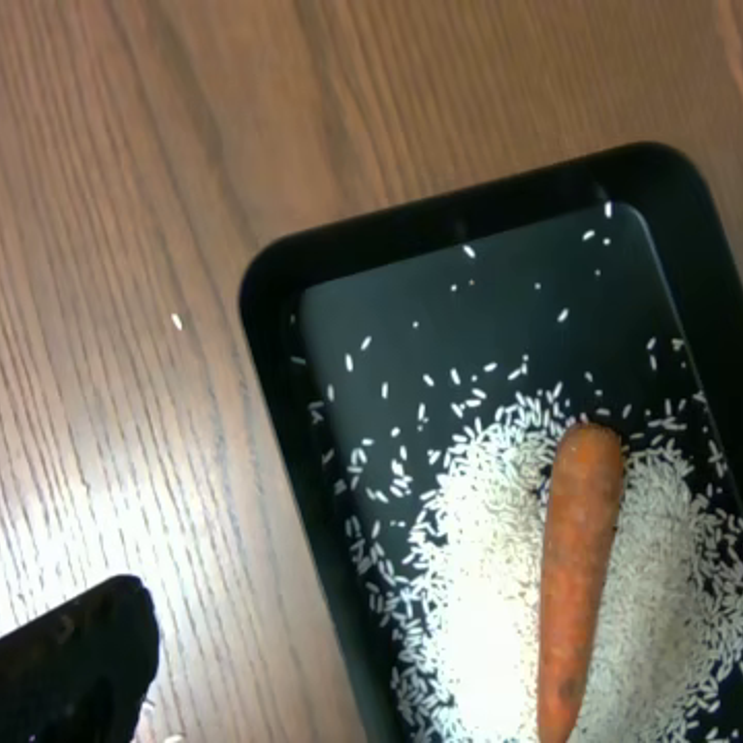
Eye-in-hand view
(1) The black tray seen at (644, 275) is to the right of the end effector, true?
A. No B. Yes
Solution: B. Yes
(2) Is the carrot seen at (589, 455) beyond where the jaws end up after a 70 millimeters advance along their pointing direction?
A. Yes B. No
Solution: A. Yes
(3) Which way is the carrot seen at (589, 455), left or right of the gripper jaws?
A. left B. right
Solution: B. right
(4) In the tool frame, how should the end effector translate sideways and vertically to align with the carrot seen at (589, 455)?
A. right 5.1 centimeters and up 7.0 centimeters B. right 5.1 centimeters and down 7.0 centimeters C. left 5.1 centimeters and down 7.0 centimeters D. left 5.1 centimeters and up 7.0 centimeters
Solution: B. right 5.1 centimeters and down 7.0 centimeters
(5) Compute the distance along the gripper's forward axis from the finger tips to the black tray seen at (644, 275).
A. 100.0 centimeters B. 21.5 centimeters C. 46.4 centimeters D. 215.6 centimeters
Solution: B. 21.5 centimeters
